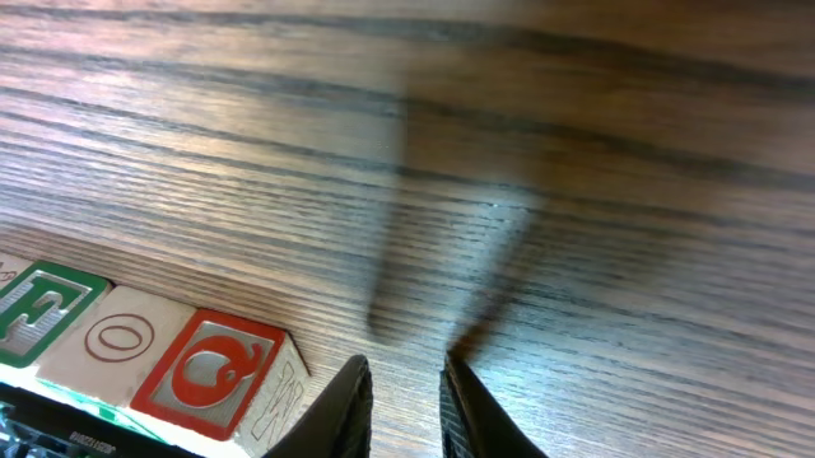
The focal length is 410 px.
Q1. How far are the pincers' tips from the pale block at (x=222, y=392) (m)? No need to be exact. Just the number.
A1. 0.04

